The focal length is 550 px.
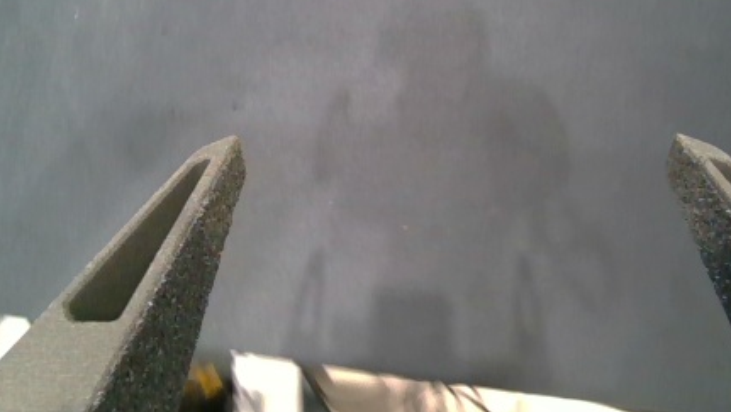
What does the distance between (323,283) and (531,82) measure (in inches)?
5.98

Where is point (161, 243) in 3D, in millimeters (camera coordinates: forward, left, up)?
(99, 35, -6)

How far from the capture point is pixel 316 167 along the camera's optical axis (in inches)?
11.23

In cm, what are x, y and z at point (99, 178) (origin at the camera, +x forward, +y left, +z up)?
(28.9, 13.5, 1.4)

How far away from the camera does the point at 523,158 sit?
0.28m

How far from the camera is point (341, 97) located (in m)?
0.29

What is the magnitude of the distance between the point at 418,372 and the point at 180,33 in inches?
8.46

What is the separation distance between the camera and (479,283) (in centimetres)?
27.5

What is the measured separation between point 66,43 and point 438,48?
0.20 metres

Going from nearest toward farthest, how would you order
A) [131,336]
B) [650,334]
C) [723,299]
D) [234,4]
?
1. [131,336]
2. [723,299]
3. [650,334]
4. [234,4]

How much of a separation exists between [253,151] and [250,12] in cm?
7.7

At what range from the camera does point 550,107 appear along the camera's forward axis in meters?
0.28

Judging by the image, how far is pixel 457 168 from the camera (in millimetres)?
282

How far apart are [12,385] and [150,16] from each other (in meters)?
0.27

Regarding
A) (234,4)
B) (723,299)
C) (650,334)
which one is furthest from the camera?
(234,4)

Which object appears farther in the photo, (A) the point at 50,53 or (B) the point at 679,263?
(A) the point at 50,53

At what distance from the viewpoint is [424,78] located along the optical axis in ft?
0.95

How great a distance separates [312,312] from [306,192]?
6.0cm

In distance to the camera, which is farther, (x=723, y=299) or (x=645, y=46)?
(x=645, y=46)

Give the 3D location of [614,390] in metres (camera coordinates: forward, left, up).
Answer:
(0.266, -0.123, -0.091)

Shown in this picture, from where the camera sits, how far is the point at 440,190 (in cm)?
28.1

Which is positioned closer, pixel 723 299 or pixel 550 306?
pixel 723 299

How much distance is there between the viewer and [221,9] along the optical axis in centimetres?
29.8
